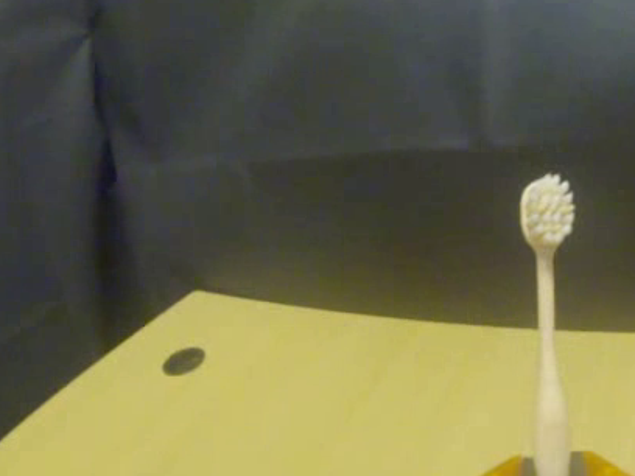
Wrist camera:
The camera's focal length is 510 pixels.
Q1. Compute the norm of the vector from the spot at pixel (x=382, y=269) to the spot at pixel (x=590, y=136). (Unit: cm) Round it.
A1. approximately 28 cm

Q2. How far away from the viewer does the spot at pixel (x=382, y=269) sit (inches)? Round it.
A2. approximately 22 in

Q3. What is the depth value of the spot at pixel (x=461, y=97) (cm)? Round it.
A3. approximately 41 cm

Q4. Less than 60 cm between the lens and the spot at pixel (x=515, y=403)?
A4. yes

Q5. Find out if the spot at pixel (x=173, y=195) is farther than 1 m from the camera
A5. no

